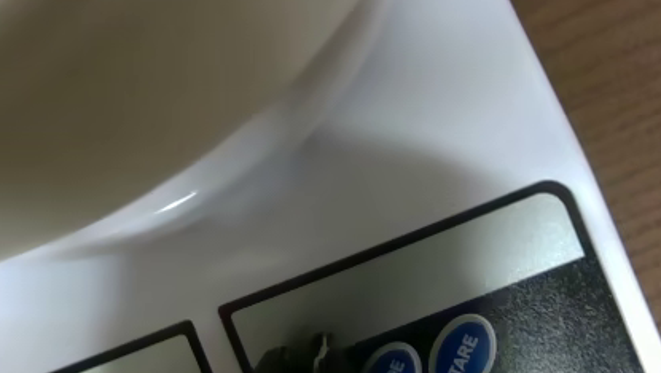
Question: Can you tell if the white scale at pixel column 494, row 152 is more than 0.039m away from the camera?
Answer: yes

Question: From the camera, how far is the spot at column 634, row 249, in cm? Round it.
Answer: 11cm

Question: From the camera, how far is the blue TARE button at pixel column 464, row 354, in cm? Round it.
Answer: 9cm

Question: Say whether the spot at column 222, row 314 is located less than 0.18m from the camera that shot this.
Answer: yes

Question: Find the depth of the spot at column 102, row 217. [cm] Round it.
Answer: 9cm

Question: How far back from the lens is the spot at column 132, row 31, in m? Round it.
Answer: 0.09m

